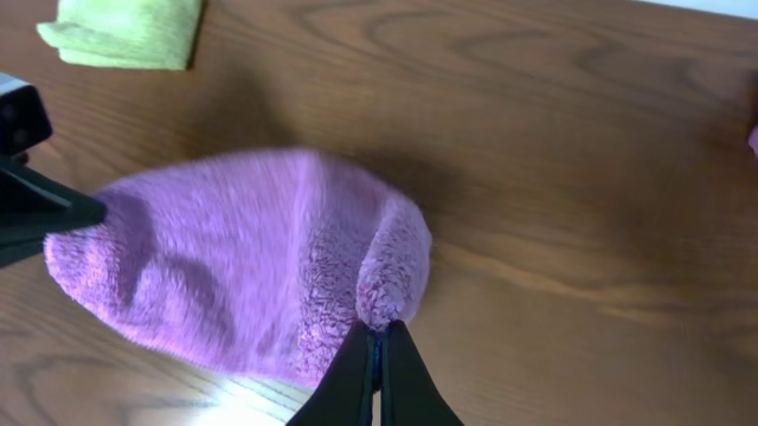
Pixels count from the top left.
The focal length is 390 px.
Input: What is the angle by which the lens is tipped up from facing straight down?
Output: 15 deg.
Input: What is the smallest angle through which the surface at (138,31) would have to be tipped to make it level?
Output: 12 deg.
